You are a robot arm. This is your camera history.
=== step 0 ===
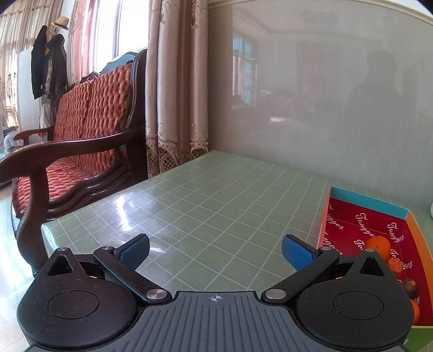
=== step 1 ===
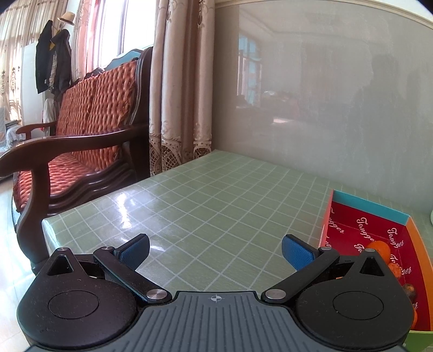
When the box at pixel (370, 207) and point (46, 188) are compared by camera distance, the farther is point (46, 188).
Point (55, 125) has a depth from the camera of 148.8 cm.
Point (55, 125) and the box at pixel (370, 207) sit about 232.8 cm from each other.
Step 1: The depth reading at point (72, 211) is 28.5 cm.
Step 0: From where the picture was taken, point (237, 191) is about 39.1 cm away.
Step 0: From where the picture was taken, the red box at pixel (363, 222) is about 27.7 cm away.
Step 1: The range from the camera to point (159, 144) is 63.6 cm.
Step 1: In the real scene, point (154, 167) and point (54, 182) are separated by 45.9 cm, point to point.
